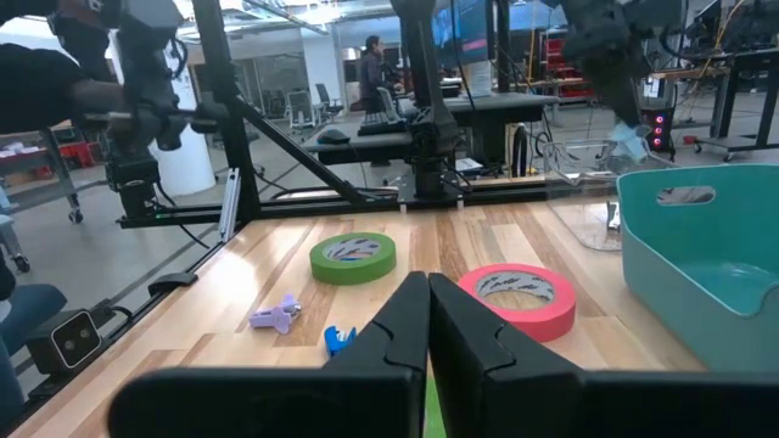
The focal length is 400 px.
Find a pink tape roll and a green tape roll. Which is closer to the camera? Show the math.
Pink tape roll: at (544, 323), depth ≈ 36.0 cm
Green tape roll: at (353, 259), depth ≈ 52.1 cm
Comparison: 36.0 < 52.1
Closer to the camera: pink tape roll
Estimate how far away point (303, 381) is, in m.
0.035
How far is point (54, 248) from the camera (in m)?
3.008
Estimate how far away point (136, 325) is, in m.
0.456
